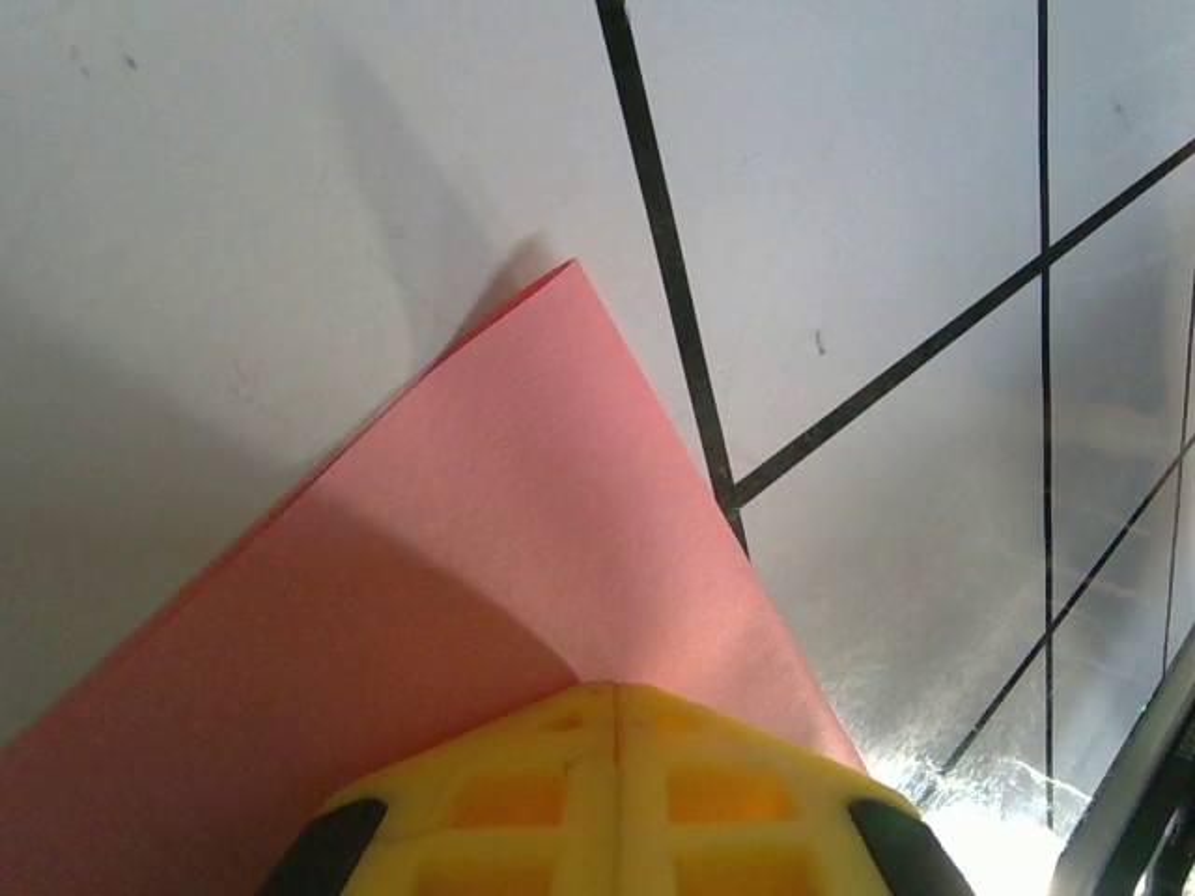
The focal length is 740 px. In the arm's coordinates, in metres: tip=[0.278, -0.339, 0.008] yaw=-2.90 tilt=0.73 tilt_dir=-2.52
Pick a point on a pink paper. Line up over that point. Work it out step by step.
Pink paper: at (516, 540)
Going straight down, the gripper lands at: (603, 719)
Offset right in the picture ≈ -0.013 m
Offset up in the picture ≈ 0.028 m
Picture right, in the arm's axes = (cos(yaw), sin(yaw)) = (cos(-2.90), sin(-2.90)) = (-0.971, -0.239)
Picture up, in the arm's axes = (-sin(yaw), cos(yaw)) = (0.239, -0.971)
Move = offset right × picture right + offset up × picture up = -0.013 × (-0.971, -0.239) + 0.028 × (0.239, -0.971) = (0.019, -0.024) m
New position = tip + move = (0.278, -0.339) + (0.019, -0.024) = (0.297, -0.363) m
Distance to move = √(0.019² + (-0.024)²) = 0.031 m
Lined up to begin with (within 0.02 m)? 0.031 ≥ 0.02, so no
